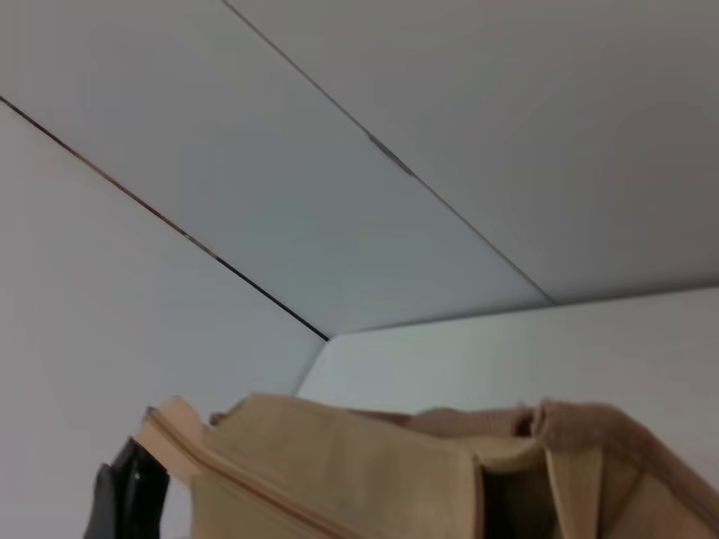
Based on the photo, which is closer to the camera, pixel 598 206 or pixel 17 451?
pixel 598 206

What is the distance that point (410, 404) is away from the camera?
652mm

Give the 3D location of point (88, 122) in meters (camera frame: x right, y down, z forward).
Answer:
(-0.289, -0.153, 0.710)

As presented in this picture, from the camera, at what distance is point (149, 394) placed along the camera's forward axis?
31.29 inches

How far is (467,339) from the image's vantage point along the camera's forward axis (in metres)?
0.644

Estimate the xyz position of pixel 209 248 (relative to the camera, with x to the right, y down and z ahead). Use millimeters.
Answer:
(-194, -28, 840)

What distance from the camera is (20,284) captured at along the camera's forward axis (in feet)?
2.423

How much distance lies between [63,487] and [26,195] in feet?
1.046

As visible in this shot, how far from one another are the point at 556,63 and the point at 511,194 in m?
0.127

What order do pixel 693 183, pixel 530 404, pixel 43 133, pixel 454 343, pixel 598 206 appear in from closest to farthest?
pixel 693 183 → pixel 598 206 → pixel 530 404 → pixel 454 343 → pixel 43 133

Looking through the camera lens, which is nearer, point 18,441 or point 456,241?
point 456,241

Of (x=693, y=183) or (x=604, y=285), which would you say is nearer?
(x=693, y=183)

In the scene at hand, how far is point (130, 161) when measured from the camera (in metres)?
0.740

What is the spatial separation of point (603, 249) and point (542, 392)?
0.117 metres

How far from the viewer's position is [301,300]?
0.839 m

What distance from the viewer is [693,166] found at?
1.290 ft

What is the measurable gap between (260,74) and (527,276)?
26.9cm

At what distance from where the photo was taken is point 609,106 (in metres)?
0.384

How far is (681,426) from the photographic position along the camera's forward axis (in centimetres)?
40.6

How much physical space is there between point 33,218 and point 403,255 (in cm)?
41.9

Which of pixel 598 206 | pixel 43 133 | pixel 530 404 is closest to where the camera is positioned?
pixel 598 206

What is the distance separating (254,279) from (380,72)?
1.495 ft

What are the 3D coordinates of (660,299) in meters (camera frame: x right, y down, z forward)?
(0.207, 0.020, 0.485)
